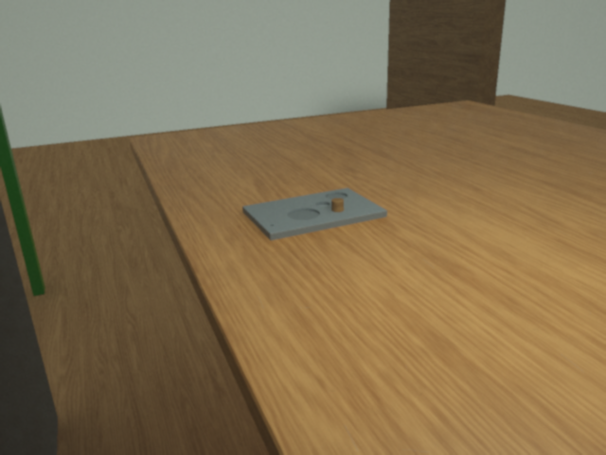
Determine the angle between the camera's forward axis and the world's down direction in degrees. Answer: Approximately 68 degrees.
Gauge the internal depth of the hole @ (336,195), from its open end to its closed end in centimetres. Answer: Approximately 0.4 centimeters.
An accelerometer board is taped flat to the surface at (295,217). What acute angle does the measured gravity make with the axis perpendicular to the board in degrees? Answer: Approximately 6 degrees.
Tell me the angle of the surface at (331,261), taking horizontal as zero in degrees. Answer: Approximately 0 degrees.
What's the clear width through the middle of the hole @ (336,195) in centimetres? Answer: Approximately 3.5 centimeters.
